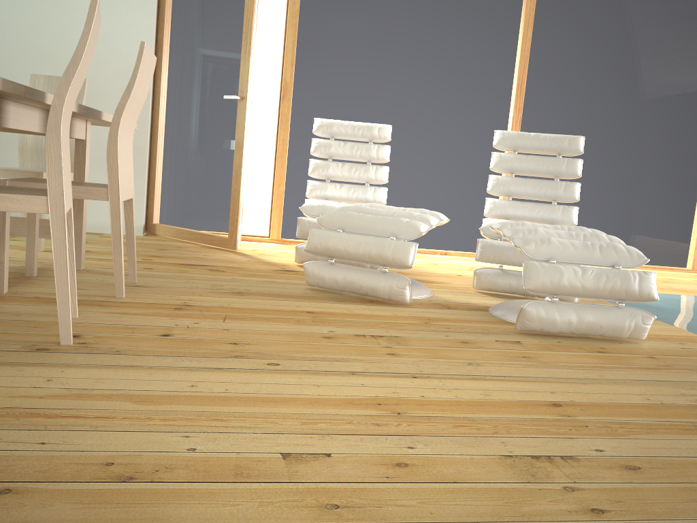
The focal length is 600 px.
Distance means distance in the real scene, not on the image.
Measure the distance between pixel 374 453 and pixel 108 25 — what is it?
3.90 meters

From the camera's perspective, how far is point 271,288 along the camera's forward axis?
9.60 ft

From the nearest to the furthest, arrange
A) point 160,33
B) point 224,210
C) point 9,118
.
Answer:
point 9,118
point 224,210
point 160,33

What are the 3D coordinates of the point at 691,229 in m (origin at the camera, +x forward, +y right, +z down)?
(5.38, 3.06, -0.13)

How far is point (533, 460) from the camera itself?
132 centimetres

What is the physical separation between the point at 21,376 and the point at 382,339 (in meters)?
1.16

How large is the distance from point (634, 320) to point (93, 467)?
2.11m

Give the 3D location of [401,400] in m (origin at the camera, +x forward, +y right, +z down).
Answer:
(1.60, 0.14, 0.42)

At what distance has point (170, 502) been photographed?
40.3 inches

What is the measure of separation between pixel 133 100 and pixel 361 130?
2132 mm

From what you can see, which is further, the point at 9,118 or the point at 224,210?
the point at 224,210

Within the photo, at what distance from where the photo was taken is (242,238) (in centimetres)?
466

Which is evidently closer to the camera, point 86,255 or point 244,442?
point 244,442

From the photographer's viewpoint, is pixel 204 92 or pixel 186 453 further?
pixel 204 92

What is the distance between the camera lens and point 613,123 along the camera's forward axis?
512 centimetres

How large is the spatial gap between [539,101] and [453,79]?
2.50 feet

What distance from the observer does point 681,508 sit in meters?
1.17

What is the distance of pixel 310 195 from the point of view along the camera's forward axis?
421cm

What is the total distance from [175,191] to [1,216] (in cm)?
206

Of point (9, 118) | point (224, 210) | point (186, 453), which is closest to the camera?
point (186, 453)

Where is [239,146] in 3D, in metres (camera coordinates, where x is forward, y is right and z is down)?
(3.94, -0.71, -0.63)

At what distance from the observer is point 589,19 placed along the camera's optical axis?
4960 millimetres

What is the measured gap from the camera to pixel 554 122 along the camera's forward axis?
16.5ft
